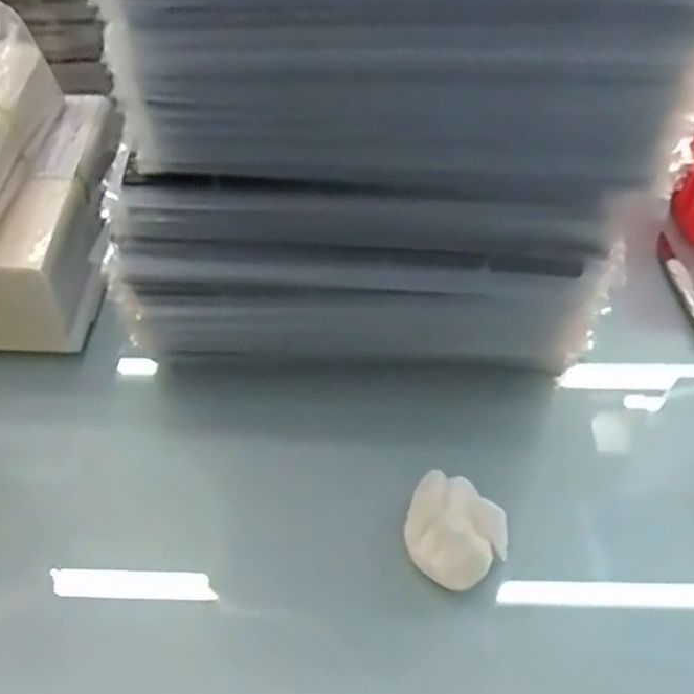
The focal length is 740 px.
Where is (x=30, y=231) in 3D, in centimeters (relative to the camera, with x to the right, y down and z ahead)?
(-20.4, -7.0, 48.8)

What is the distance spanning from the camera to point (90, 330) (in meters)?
0.511

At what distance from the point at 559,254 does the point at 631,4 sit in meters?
0.117

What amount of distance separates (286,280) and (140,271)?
0.083 m

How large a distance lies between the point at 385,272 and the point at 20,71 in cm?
26.2

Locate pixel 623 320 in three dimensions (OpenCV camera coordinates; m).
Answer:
(0.187, -0.013, 0.534)

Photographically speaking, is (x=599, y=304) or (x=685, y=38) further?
(x=599, y=304)

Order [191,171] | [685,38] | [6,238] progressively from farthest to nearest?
1. [6,238]
2. [191,171]
3. [685,38]

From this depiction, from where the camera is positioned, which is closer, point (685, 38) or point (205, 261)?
point (685, 38)

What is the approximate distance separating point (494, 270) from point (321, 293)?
0.095 meters

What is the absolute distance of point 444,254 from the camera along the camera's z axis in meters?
0.420

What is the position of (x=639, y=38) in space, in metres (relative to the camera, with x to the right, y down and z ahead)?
(0.124, -0.128, 0.359)

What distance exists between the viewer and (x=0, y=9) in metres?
0.503

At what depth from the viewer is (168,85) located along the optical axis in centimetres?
37.2

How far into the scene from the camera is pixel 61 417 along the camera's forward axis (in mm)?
477

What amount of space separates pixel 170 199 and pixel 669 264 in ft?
1.172

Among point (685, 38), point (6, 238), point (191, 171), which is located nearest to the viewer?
point (685, 38)

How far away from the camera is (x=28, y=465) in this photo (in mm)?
473

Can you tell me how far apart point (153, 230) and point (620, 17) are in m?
0.245

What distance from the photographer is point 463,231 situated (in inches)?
16.62

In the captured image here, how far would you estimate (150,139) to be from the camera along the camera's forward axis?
404 millimetres

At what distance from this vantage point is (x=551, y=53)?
0.369 meters

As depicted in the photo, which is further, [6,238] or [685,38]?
[6,238]
